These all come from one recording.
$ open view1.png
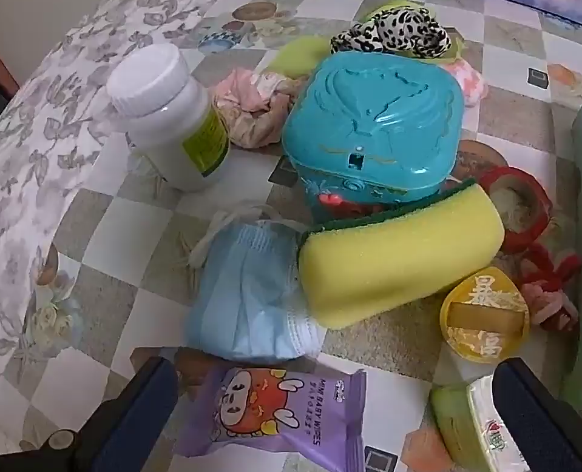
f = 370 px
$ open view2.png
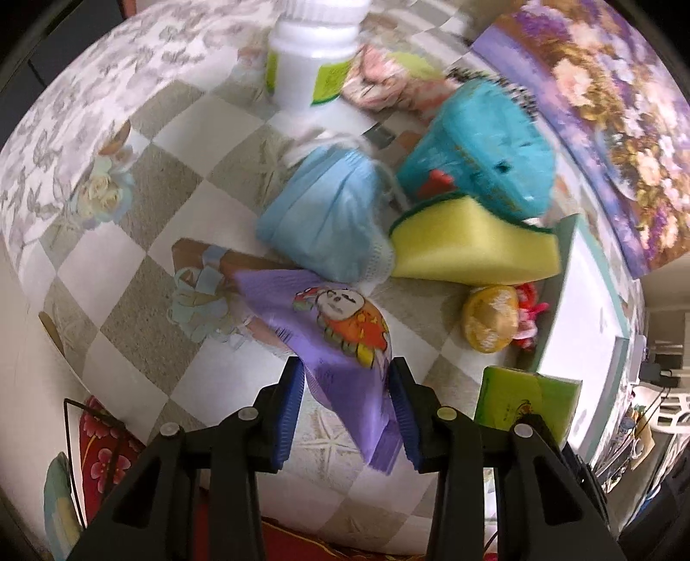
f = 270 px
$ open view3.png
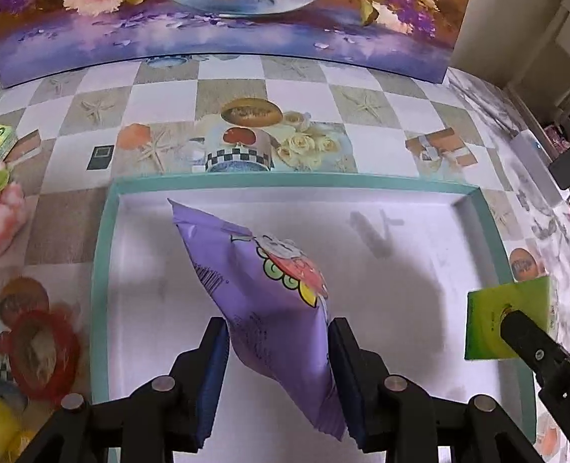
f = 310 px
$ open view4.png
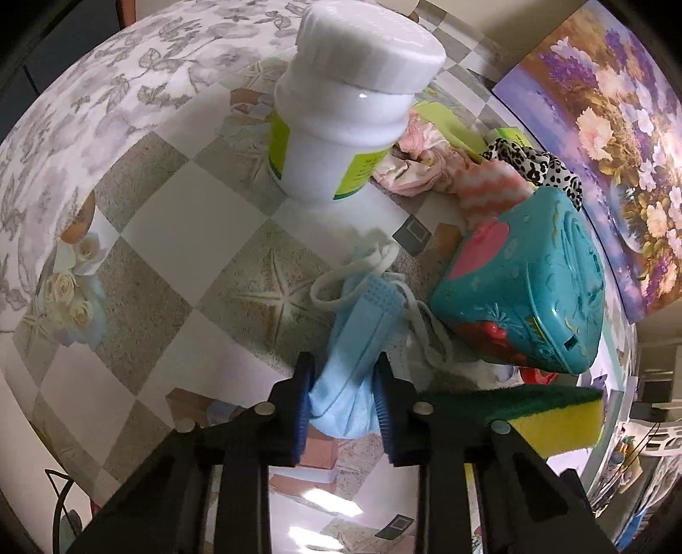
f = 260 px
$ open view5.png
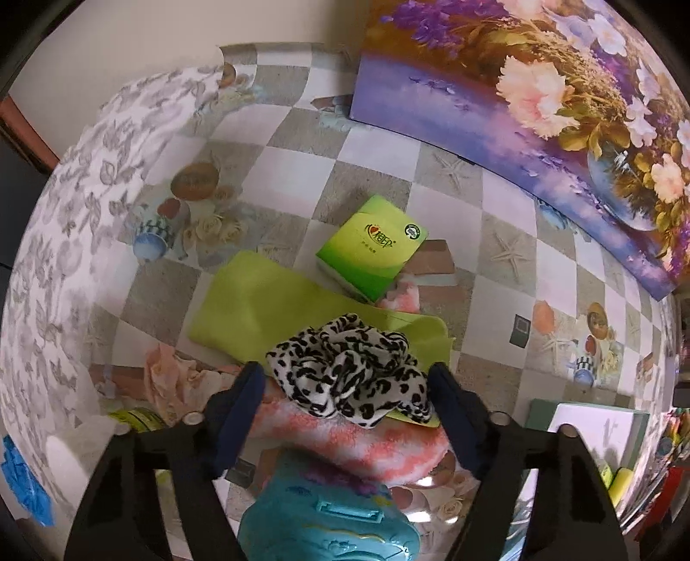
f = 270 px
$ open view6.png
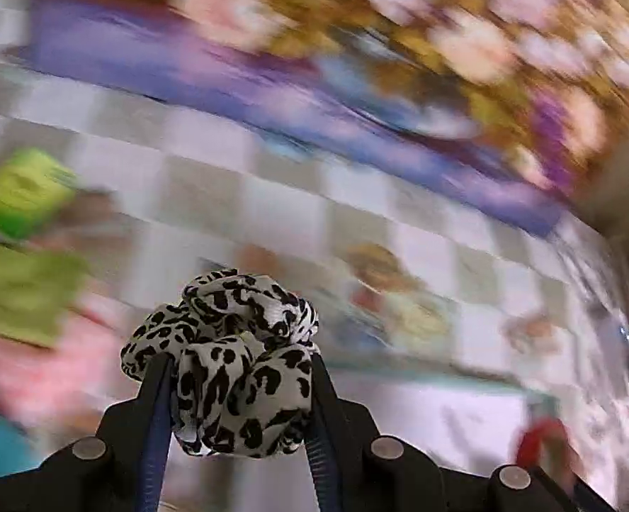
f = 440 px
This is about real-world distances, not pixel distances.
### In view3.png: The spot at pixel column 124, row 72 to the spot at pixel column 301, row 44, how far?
Approximately 19.7 centimetres

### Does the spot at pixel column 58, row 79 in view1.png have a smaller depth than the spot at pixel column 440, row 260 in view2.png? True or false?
False

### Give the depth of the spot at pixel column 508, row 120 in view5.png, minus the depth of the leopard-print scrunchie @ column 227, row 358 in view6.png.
4.7 centimetres

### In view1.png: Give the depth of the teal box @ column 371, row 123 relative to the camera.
Approximately 15.9 centimetres

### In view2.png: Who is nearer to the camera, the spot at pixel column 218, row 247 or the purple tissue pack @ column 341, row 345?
The purple tissue pack @ column 341, row 345

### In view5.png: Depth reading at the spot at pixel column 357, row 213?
Approximately 16.8 centimetres

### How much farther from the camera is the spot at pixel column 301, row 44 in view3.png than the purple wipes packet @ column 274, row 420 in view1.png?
14.8 centimetres

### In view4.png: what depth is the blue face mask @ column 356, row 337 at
Approximately 11.6 centimetres

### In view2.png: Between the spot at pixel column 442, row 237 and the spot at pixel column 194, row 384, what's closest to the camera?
The spot at pixel column 442, row 237

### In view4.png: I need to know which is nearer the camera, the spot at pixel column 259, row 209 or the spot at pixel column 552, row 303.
The spot at pixel column 552, row 303

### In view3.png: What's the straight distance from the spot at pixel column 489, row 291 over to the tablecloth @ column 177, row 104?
Approximately 28.5 centimetres

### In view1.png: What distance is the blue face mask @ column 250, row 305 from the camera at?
Approximately 20.2 centimetres

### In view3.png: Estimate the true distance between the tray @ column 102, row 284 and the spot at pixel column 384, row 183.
Approximately 20.1 centimetres

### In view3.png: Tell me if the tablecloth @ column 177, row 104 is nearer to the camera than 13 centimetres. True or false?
False

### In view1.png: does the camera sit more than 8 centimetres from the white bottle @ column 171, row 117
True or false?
True

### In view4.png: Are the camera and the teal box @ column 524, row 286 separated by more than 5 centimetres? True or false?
True

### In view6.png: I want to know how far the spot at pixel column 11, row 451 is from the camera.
Approximately 12.6 centimetres

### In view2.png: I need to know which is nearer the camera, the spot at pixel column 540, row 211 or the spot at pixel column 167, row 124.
The spot at pixel column 540, row 211

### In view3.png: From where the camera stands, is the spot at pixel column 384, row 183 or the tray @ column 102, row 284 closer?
The tray @ column 102, row 284

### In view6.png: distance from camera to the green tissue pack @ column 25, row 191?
Approximately 22.8 centimetres

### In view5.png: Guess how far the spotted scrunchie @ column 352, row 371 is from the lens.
Approximately 9.9 centimetres

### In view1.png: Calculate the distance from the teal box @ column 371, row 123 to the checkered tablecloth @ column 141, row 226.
Approximately 19.0 centimetres

